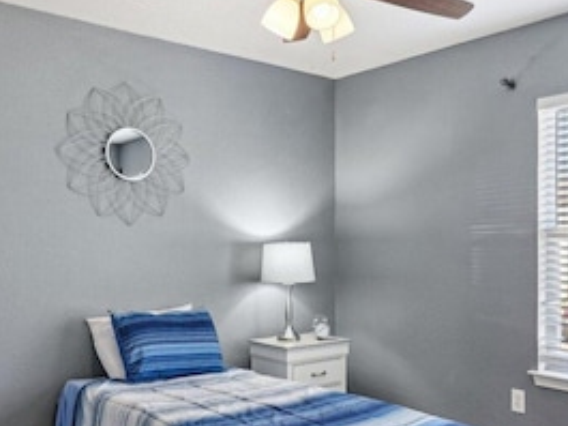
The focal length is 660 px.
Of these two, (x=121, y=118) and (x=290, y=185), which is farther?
(x=290, y=185)

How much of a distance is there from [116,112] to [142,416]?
73.5 inches

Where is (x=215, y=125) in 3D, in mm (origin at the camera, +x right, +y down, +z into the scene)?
(-439, -559, 4380)

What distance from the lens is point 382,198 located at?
4.63 m

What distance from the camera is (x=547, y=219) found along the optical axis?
12.0ft

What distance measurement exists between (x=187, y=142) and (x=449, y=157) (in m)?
1.65

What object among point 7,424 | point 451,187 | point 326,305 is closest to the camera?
point 7,424

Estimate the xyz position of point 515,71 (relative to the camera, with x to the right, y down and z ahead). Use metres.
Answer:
(1.33, -0.80, 3.84)

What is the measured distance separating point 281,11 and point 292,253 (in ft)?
6.79

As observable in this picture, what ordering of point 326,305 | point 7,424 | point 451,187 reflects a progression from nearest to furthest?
point 7,424 → point 451,187 → point 326,305

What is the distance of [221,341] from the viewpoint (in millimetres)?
4341

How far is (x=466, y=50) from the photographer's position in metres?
4.13

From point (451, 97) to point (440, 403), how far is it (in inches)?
76.5

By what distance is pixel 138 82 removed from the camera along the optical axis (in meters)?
4.05

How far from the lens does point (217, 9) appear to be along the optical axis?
11.9ft

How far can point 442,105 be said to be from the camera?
4248 millimetres

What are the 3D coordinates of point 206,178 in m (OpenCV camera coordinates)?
(-0.49, -0.21, 4.31)

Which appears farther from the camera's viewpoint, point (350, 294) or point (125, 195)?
point (350, 294)

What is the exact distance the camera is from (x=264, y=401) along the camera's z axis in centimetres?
300

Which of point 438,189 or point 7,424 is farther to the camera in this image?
point 438,189

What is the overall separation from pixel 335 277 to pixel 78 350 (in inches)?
79.2

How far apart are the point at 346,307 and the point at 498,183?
1.54 meters

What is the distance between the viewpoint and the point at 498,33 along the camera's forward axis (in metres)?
3.94
